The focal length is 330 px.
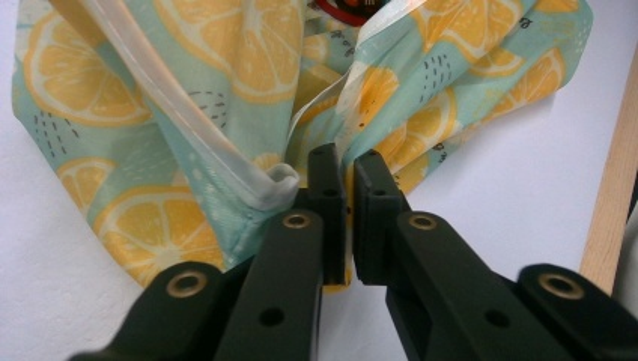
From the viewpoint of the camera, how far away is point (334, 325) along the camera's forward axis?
0.112 m

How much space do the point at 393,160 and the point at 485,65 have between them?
5.6 centimetres

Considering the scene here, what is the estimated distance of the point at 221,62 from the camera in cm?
7.7

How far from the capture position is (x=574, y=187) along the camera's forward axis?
0.148m

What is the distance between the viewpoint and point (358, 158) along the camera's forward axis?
0.101 metres

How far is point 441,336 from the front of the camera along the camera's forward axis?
0.053 metres

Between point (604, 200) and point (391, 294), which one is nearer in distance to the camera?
point (391, 294)

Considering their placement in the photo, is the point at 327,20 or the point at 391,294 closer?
the point at 391,294

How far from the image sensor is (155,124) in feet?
0.346

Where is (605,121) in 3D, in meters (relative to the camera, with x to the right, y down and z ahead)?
(0.146, -0.031, 0.166)

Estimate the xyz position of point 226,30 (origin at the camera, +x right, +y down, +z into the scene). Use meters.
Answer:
(-0.023, -0.037, 0.079)

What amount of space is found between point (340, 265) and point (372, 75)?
6.0 centimetres

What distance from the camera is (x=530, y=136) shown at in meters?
0.154

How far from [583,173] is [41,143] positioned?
8.57 inches

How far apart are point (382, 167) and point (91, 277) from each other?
10.0 centimetres

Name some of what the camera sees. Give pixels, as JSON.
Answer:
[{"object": "lemon-print cloth", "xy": [249, 60]}]

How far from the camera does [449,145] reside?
13.7 cm
